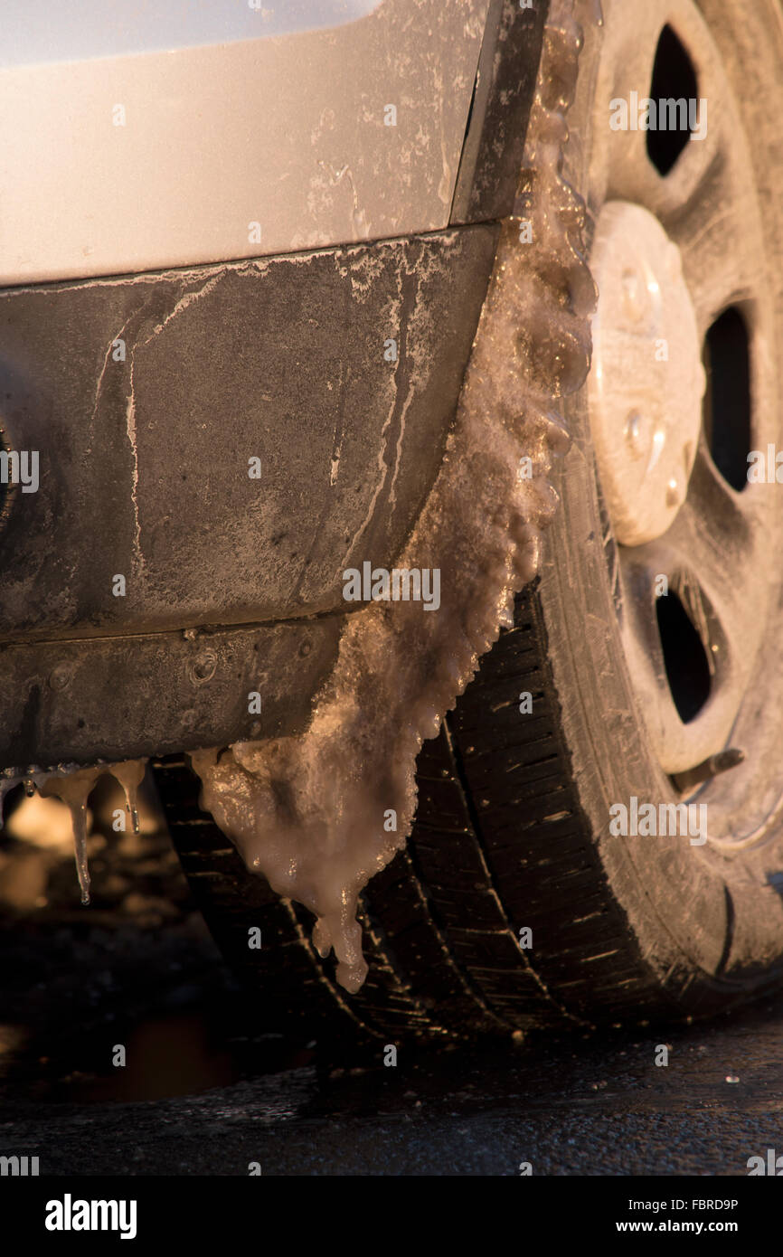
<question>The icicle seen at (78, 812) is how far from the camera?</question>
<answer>Roughly 926 mm.</answer>
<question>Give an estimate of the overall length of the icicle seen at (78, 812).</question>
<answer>Best guess, 57 mm.</answer>
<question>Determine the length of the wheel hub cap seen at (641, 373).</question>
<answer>I'd guess 167 mm.</answer>
